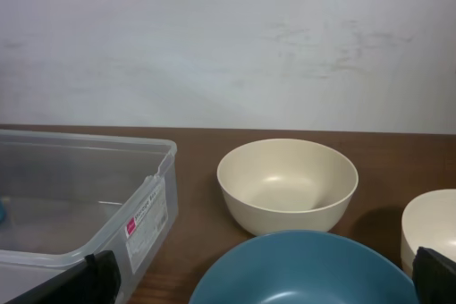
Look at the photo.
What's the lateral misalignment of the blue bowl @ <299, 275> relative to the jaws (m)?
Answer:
0.037 right
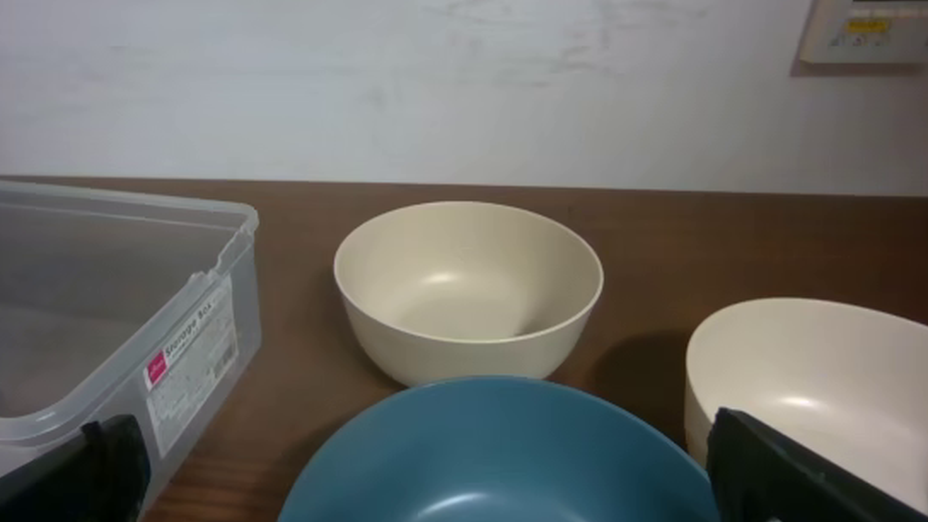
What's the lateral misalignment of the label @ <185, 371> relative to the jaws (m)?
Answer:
0.112 left
